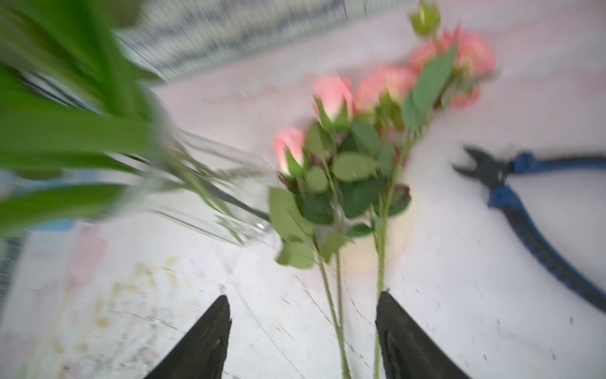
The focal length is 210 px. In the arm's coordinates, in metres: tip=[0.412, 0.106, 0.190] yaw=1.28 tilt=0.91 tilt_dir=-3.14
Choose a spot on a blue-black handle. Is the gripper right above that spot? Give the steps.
Blue-black handle: at (506, 200)
Spot straight below the gripper: (352, 291)
Gap right in the picture ≈ 0.145 m
Gap up in the picture ≈ 0.073 m
Picture right, in the arm's axes = (cos(yaw), sin(yaw)) = (cos(1.28), sin(1.28)) = (0.287, 0.958)
Picture up, in the arm's axes = (-sin(yaw), cos(yaw)) = (-0.958, 0.287)
Move = gap right × picture right + gap up × picture up = 0.145 × (0.287, 0.958) + 0.073 × (-0.958, 0.287) = (-0.028, 0.160) m
Target = tip + move = (0.412, 0.106) + (-0.028, 0.160) = (0.384, 0.266) m
Distance to move = √((-0.028)² + 0.160²) = 0.162 m
Lined up (within 0.02 m)? 0.162 ≥ 0.02, so no
